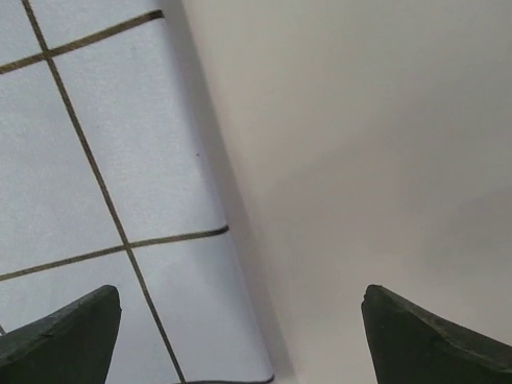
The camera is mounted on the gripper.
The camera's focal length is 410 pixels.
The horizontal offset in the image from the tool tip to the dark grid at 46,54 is 7.5 centimetres to the left.
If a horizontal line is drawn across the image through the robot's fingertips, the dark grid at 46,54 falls above it.
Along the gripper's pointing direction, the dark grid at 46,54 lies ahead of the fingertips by 7.6 centimetres.
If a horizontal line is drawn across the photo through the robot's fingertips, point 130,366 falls below it.
